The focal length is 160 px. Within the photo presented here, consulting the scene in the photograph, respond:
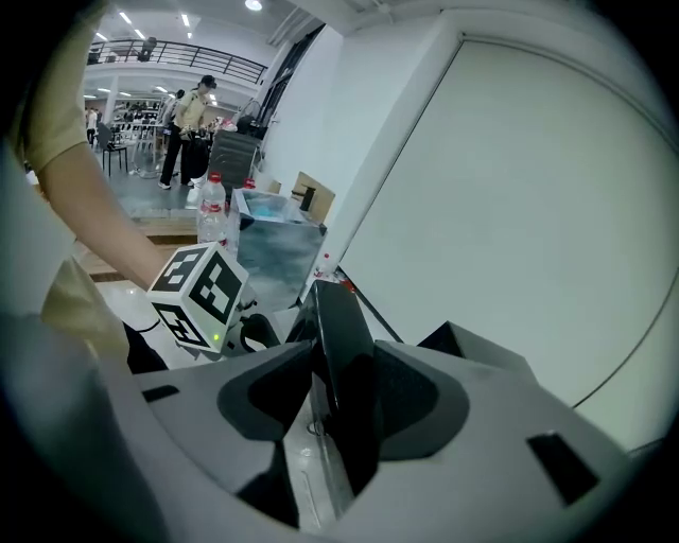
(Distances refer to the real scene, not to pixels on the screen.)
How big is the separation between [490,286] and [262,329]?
0.889 metres

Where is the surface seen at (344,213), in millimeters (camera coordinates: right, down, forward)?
(14, -331, 999)

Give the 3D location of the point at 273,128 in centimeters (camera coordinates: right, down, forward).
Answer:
(-105.9, -210.2, 191.6)

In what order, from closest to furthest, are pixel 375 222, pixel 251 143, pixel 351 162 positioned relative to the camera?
pixel 351 162 → pixel 375 222 → pixel 251 143

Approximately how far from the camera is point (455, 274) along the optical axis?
70.5 cm

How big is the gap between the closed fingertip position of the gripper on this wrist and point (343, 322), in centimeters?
1.5

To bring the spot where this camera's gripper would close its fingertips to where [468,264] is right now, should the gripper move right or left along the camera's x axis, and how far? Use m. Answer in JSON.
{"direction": "right", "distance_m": 0.616}

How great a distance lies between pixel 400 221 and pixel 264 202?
934mm

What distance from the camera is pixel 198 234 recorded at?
104.6 cm

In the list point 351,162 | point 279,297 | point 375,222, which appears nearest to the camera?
point 351,162

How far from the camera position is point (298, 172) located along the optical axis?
1.335 meters

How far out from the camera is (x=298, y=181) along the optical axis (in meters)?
1.310

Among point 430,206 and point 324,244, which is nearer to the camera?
point 430,206

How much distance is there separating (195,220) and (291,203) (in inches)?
46.46

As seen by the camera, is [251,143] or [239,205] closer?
[239,205]

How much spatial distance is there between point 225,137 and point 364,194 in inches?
67.72

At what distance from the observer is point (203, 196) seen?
3.750ft

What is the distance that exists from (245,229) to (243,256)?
16.2cm

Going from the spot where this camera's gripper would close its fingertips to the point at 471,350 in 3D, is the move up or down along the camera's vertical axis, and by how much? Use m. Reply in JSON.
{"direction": "down", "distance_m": 0.058}

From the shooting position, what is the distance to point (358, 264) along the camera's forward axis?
1.155 metres

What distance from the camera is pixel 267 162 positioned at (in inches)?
77.67

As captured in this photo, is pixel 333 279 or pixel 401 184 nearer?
pixel 401 184

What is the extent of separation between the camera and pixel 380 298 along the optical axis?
1.033 metres

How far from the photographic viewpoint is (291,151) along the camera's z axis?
4.803 feet

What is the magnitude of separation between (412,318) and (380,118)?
117.8 cm

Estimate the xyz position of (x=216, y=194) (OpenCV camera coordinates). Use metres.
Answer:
(-1.166, -0.661, 1.204)

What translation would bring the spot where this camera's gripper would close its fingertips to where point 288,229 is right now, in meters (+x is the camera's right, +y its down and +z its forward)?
(-0.288, -0.249, 0.734)
